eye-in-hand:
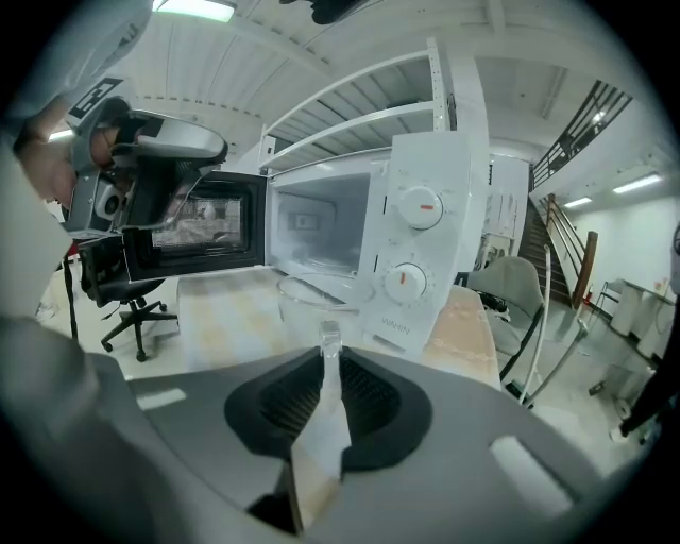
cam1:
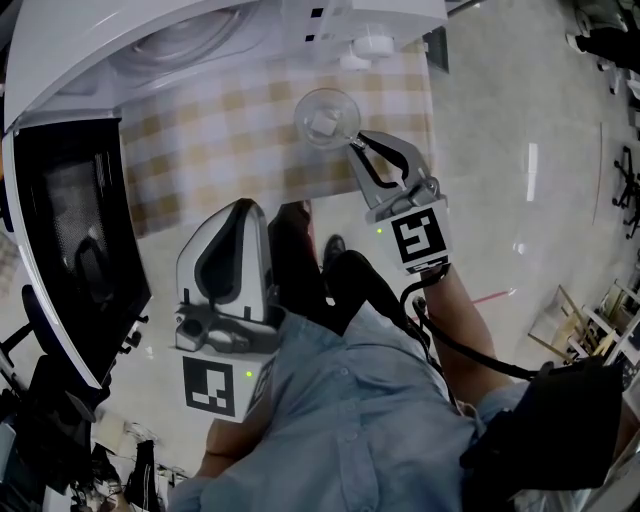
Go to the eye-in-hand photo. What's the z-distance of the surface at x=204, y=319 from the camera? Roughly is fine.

about 20 cm

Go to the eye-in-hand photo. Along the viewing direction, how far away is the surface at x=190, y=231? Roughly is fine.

about 29 cm

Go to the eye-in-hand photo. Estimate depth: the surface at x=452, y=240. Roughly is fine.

about 13 cm

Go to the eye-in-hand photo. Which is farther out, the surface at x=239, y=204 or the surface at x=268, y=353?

the surface at x=239, y=204

